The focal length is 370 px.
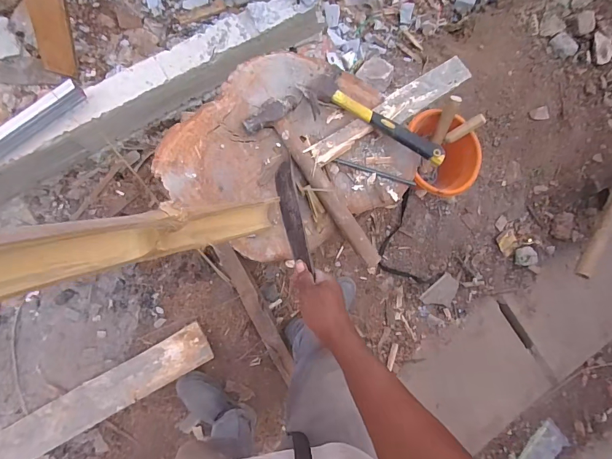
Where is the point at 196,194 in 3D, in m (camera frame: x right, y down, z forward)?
(-0.181, -0.057, 0.615)

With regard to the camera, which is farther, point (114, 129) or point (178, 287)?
point (178, 287)

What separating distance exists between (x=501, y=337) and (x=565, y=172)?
627 millimetres

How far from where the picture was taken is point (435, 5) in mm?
1415

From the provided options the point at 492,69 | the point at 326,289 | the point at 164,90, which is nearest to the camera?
the point at 326,289

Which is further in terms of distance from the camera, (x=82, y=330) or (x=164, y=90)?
(x=82, y=330)

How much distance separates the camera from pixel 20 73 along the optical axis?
1012mm

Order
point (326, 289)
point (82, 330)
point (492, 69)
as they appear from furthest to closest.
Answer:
point (492, 69), point (82, 330), point (326, 289)

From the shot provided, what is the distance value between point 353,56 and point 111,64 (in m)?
0.74

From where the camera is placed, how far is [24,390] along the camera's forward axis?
104.4 centimetres

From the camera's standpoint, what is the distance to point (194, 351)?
1.08m

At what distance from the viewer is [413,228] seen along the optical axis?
1.25 meters

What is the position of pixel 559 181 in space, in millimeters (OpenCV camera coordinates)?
(887, -169, 1301)

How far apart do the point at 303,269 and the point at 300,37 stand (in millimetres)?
776

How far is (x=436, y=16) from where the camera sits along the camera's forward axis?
140.1cm

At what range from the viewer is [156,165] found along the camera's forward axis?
0.60m

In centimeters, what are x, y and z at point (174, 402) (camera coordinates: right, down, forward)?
(-40.1, 52.7, 112.9)

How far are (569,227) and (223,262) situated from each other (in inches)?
48.56

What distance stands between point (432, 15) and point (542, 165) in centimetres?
68.9

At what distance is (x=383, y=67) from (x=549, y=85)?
56.5 centimetres

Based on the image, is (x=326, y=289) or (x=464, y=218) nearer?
(x=326, y=289)

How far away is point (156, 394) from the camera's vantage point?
1.12 m

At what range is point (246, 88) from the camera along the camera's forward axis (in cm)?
62.8
